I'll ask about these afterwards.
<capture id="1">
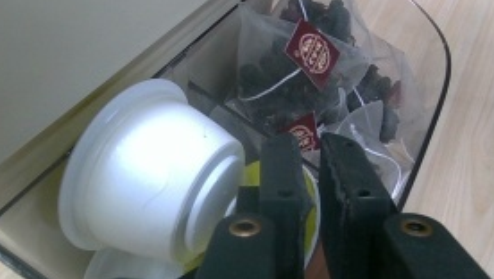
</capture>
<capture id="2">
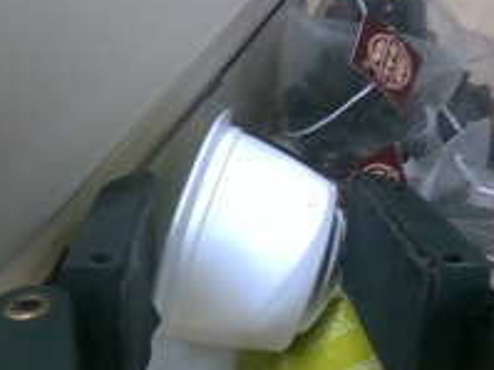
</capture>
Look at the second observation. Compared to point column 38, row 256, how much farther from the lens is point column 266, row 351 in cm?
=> 2.9 cm
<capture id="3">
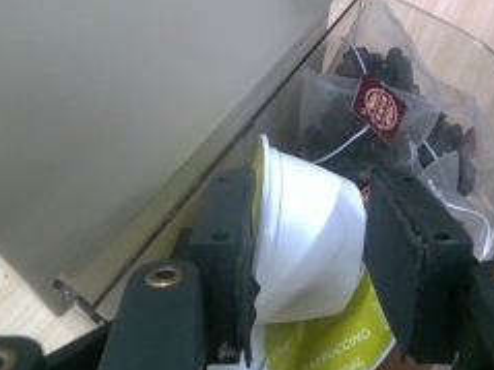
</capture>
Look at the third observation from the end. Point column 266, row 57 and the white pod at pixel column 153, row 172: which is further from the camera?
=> Point column 266, row 57
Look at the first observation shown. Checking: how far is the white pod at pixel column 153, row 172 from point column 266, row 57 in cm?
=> 6.7 cm
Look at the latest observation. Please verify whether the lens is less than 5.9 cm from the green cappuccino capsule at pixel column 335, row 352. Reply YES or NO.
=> NO
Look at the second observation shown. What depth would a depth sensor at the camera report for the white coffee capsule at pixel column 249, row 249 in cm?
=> 9.5 cm
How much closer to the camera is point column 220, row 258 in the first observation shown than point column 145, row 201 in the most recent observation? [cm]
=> 4.3 cm
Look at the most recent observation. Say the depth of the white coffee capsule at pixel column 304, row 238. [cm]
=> 9.9 cm
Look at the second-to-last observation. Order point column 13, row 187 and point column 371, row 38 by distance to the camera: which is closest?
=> Point column 13, row 187
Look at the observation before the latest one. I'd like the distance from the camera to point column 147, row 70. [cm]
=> 10.0 cm
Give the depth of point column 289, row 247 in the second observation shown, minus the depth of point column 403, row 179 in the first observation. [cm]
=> -2.1 cm
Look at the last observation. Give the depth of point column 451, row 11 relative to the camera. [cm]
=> 39.0 cm
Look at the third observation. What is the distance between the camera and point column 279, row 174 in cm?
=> 10.9 cm
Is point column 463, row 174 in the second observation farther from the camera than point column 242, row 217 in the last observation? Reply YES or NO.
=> YES
